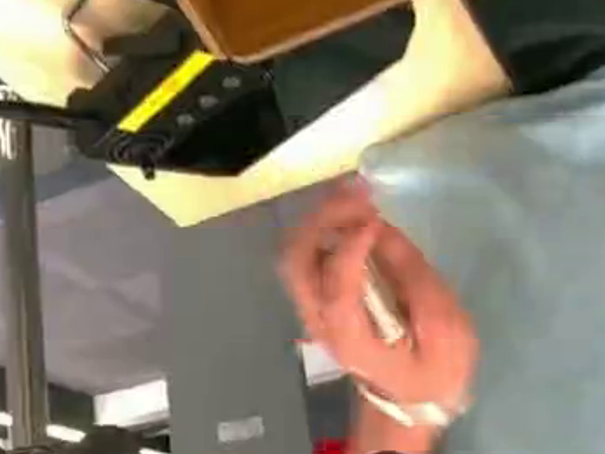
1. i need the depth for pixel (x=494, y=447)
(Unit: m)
Estimated at 0.515 m.
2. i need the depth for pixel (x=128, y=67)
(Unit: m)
Estimated at 0.428 m.
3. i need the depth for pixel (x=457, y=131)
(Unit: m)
Estimated at 0.596 m.
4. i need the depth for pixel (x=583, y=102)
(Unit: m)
Estimated at 0.565 m.
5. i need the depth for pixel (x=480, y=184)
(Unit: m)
Estimated at 0.576 m.
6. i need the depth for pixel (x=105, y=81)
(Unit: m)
Estimated at 0.442 m.
